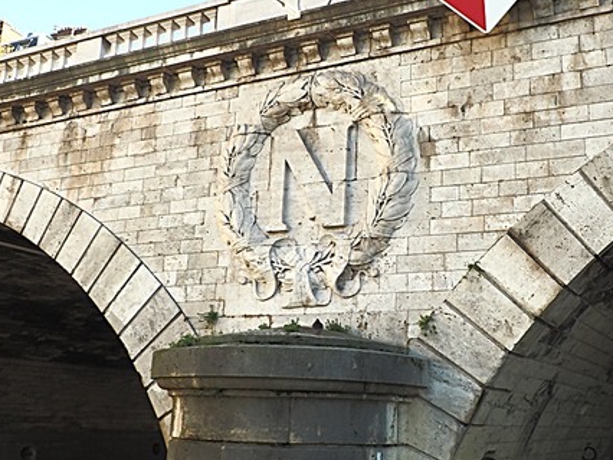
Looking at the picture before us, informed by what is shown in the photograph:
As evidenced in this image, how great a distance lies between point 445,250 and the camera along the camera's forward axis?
8.07m

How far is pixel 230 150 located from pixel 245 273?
155 cm

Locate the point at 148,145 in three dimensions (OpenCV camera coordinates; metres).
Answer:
(-2.08, -1.12, 10.59)

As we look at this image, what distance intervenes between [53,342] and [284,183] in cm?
1421

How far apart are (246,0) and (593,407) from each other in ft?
25.7

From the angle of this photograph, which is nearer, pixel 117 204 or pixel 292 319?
pixel 292 319

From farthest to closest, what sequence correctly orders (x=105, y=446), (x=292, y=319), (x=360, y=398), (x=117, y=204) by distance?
1. (x=105, y=446)
2. (x=117, y=204)
3. (x=292, y=319)
4. (x=360, y=398)

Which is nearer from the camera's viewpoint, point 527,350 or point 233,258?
point 527,350

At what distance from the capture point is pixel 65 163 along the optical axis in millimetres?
11343

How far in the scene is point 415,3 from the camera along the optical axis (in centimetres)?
860

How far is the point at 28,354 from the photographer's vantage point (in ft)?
71.1

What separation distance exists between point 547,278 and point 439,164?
1.71 m

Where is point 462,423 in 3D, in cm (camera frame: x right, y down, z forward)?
(153, 190, 763)

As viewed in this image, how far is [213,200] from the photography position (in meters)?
9.72

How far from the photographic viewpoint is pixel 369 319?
27.2ft

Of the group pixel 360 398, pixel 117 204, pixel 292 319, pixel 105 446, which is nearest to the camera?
pixel 360 398

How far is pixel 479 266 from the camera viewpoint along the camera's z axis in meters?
7.75

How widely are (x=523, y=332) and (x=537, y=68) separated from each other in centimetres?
276

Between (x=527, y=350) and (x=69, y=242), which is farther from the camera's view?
(x=69, y=242)

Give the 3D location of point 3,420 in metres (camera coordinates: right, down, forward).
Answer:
(-8.15, 5.15, 21.91)

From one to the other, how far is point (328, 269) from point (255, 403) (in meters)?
2.07

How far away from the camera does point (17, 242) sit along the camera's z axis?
48.6 feet

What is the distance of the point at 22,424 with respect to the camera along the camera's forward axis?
73.5 feet
